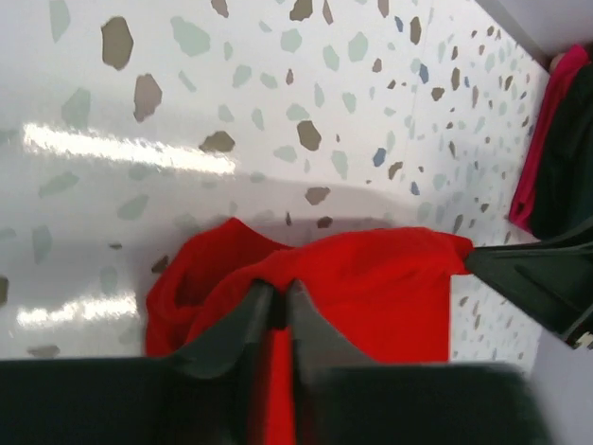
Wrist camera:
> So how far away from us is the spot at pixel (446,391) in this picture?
The camera is 3.2 cm from the spot at pixel (446,391).
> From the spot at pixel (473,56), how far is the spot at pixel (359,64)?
My estimate is 15.8 cm.
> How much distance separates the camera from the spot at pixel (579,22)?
Approximately 39.1 cm.
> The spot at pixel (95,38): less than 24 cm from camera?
yep
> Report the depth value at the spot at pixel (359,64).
About 24.2 cm from the camera.
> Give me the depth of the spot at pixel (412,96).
28.4 cm or so.
